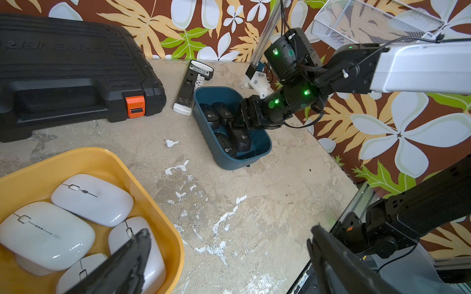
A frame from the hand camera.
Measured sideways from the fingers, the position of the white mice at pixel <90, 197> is 8.9in left.
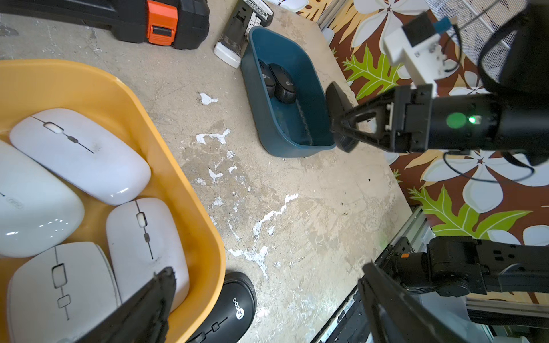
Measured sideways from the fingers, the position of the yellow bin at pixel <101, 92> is 6.9in left.
